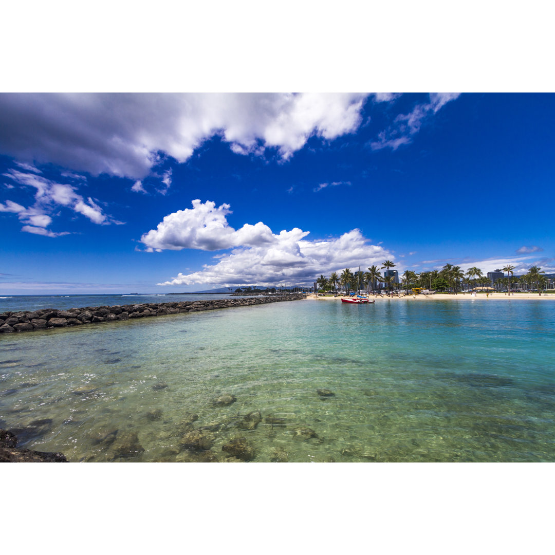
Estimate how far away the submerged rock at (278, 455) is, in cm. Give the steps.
Edge pixels: (270, 458), (288, 458)
Actual size ≈ 32.4 cm
Apparent size = 288 - 270 = 18 px
Focal length ≈ 230 px
Depth = focal length * actual size / apparent size = 230 * 32.4 / 18 = 414.0 cm
